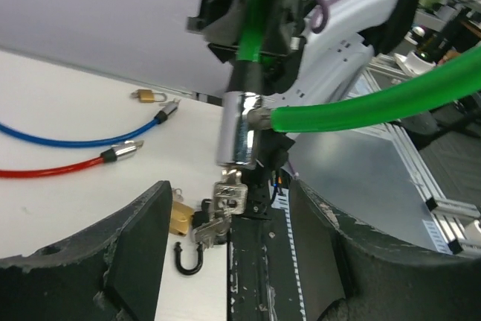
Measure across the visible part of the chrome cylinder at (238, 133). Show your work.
Actual size: about 3.9 cm
Endpoints: (235, 166), (243, 92)
Apparent size = sqrt((243 - 235)^2 + (166 - 92)^2) = 74 px
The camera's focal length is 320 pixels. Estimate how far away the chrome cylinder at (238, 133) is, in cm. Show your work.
Distance = focal length * actual size / apparent size = 320 * 3.9 / 74 = 16.9 cm
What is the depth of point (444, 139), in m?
2.949
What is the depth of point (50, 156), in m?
0.541
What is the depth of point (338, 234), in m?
0.082
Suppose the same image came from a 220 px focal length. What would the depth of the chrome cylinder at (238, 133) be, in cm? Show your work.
Distance = focal length * actual size / apparent size = 220 * 3.9 / 74 = 11.6 cm
